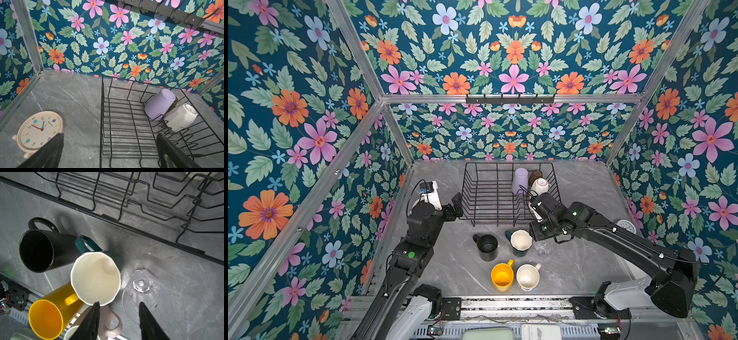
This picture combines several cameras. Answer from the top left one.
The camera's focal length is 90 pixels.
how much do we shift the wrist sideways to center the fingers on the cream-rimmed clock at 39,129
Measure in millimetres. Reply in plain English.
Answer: Laterally, the cream-rimmed clock at 39,129 lies away from the gripper tips by 231 millimetres left.
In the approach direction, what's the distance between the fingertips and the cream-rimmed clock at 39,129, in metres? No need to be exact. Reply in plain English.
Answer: Along where the gripper points, the separation between its tips and the cream-rimmed clock at 39,129 is 0.16 metres.
